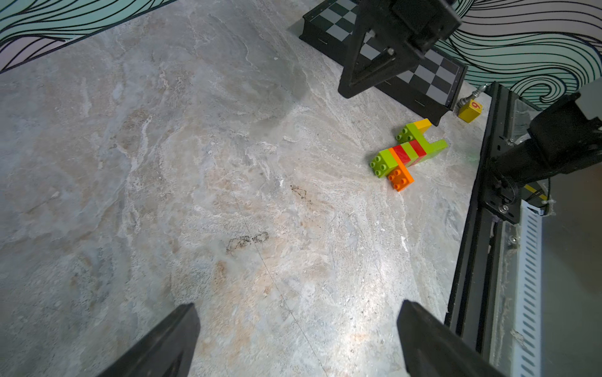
- How much left-right adjustment before the fingers are lined up with the whole giraffe located at [408, 151]? Reply in plain English.
- The left-right offset of the whole giraffe located at [408, 151] with respect to the end effector is 186 millimetres right.
- How far to go forward till I'm level with the whole giraffe located at [408, 151]? Reply in plain English.
- Moving straight along its axis, the tool tip reaches the level of the whole giraffe located at [408, 151] after 281 millimetres.
